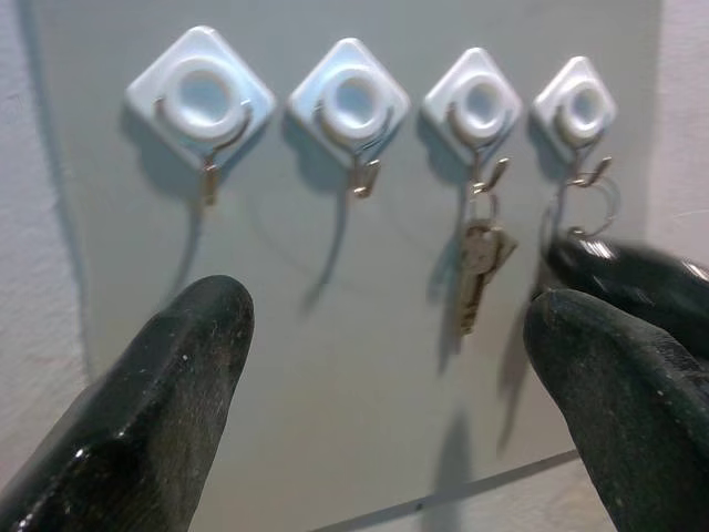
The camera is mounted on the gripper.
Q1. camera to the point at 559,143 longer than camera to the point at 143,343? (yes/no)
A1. yes

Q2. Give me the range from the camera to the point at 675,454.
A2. 6.0 cm

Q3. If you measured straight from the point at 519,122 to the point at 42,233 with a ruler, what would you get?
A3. 20.6 cm

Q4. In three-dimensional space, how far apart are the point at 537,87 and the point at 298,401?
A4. 18.7 cm

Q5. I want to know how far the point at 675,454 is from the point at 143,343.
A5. 7.8 cm

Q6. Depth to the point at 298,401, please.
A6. 19.9 cm

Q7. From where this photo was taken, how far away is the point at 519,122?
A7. 21.8 cm

